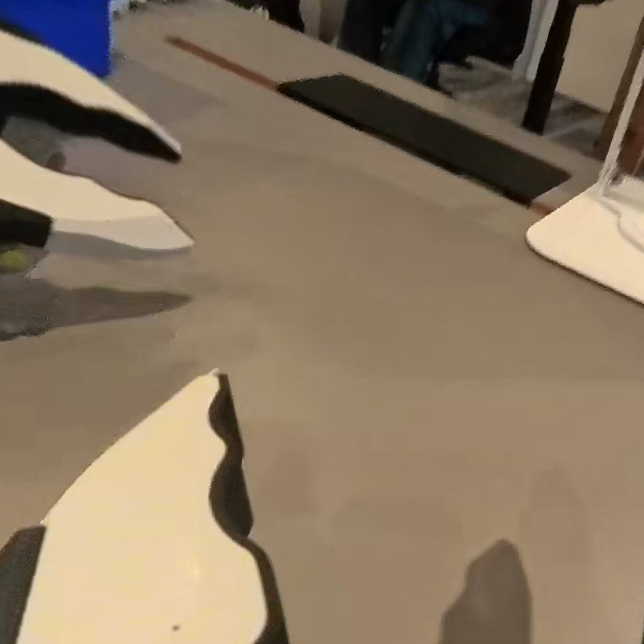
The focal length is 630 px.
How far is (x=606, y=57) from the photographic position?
3570mm

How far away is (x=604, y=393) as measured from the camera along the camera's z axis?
0.955 feet

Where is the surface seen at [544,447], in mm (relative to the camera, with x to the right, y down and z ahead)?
(99, 56, 255)

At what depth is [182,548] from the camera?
84mm

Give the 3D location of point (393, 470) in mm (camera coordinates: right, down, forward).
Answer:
(31, 60, 240)

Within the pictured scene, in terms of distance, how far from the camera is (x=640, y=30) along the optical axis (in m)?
2.190

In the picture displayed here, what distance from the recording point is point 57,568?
84 millimetres

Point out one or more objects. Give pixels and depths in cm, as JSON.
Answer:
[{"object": "grey table", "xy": [367, 305], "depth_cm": 33.6}]

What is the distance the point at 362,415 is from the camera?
264mm

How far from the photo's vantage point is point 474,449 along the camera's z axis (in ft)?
0.824

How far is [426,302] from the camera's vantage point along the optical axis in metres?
0.345
